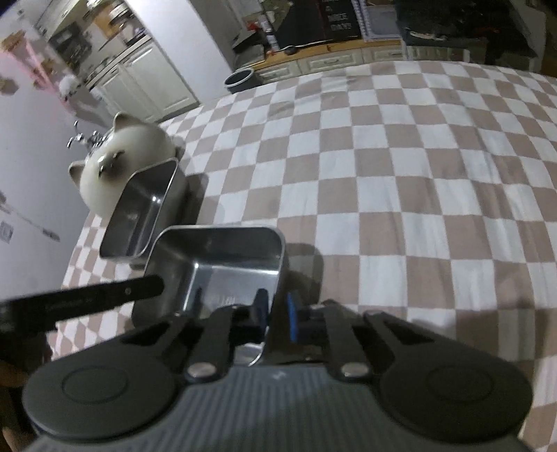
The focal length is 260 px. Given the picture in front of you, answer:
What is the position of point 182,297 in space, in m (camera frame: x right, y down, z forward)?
(-0.093, 0.054, 0.242)

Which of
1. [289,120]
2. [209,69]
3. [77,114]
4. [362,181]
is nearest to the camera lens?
[362,181]

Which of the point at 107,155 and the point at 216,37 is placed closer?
the point at 107,155

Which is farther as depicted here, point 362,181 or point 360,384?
point 362,181

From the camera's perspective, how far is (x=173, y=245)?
23.8 cm

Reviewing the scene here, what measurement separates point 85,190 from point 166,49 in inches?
77.32

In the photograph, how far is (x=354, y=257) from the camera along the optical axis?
199mm

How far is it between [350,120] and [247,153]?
0.13 m

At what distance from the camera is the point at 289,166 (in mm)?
271

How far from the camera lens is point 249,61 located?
166.4 cm

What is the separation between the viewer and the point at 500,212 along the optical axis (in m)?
0.16

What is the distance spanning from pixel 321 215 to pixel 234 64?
80.94 inches

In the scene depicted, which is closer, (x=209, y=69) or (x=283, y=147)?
(x=283, y=147)

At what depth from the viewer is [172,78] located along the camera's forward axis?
1.82m

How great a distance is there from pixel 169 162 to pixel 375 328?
298 mm

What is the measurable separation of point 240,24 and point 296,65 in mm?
736

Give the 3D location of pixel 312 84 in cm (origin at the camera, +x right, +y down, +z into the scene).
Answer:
(5.1, -23.3, 33.1)

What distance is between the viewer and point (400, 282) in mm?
176

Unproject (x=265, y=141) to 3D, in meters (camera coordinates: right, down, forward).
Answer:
(-0.015, -0.126, 0.307)

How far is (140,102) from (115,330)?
8.827ft

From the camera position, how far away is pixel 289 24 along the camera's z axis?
4.302 ft

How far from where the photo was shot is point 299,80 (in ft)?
1.15

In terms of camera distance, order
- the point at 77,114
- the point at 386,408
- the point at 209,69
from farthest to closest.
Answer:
the point at 209,69 > the point at 77,114 > the point at 386,408
